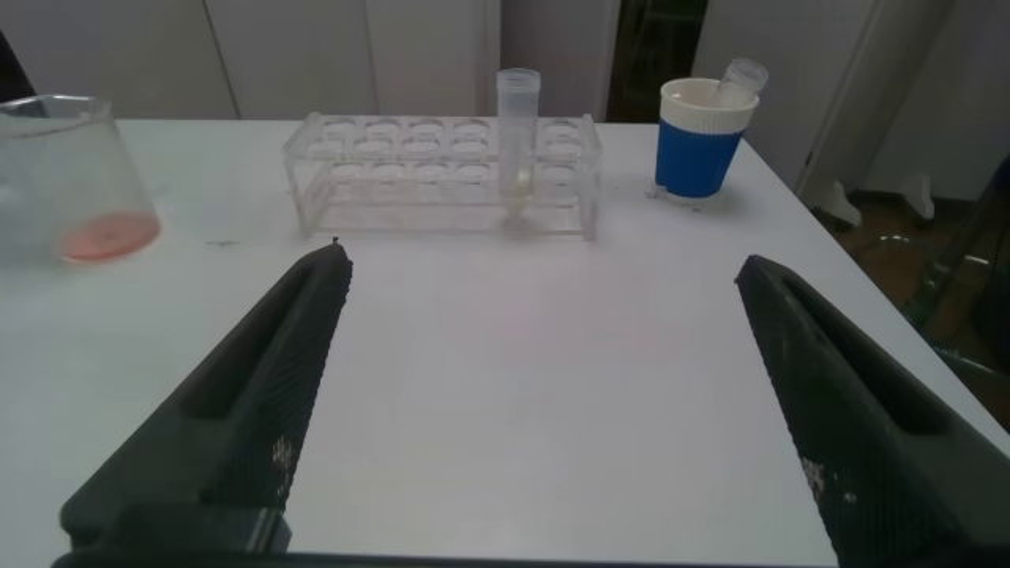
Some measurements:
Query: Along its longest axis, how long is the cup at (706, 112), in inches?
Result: close to 4.1 inches
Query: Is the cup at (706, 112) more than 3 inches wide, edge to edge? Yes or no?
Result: No.
